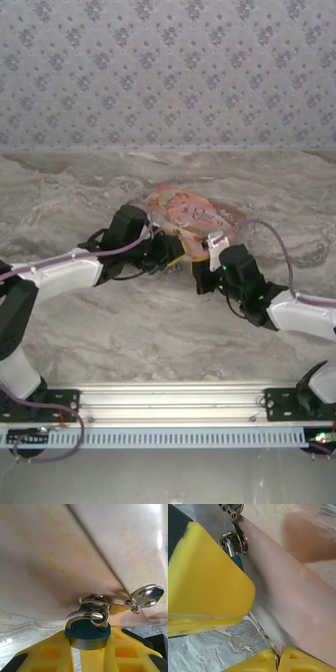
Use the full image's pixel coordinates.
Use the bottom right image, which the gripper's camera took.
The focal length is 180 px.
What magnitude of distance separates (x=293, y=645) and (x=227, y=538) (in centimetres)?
6.4

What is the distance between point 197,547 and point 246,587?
2.7 centimetres

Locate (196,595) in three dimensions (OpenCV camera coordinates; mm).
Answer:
(-19, 3, 65)

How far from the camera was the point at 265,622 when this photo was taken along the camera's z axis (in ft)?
0.377

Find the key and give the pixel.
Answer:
(263, 633)

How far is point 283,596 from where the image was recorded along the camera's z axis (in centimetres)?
8.4

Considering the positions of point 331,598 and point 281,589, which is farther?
point 281,589

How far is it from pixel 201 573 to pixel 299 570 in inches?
1.38

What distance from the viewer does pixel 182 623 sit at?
0.077 m

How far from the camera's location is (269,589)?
94 mm

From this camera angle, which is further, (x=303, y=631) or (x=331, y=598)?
(x=303, y=631)

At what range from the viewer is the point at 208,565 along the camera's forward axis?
0.227 ft

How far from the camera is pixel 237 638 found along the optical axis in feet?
0.682

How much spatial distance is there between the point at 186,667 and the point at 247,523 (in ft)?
0.609

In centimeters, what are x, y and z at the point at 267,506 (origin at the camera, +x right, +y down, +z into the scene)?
(0.6, -3.0, 6.7)

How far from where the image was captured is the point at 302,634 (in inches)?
3.16

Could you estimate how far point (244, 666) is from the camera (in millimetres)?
74

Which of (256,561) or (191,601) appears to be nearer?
(191,601)
